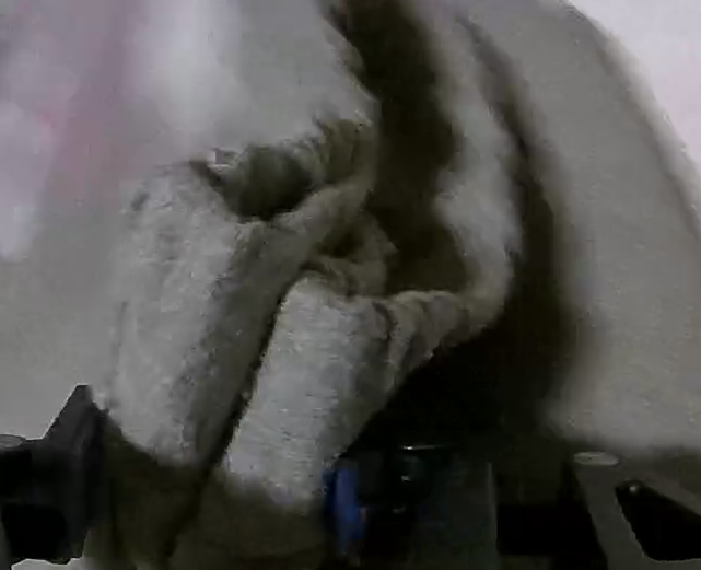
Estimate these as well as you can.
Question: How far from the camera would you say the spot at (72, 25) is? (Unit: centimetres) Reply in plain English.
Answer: From the lens, the spot at (72, 25) is about 77.2 cm away.

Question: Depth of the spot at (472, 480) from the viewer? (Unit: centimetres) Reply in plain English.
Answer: From the lens, the spot at (472, 480) is about 9.5 cm away.

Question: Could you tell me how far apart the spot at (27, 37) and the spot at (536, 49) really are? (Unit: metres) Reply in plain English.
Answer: The straight-line distance between the spot at (27, 37) and the spot at (536, 49) is 0.816 m.

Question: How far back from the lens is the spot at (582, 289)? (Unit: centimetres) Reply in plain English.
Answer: The spot at (582, 289) appears at a camera distance of 20.4 cm.

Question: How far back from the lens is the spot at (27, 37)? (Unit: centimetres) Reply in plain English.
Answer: Looking through the camera, the spot at (27, 37) is about 90.4 cm away.

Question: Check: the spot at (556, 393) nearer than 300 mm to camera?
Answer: Yes

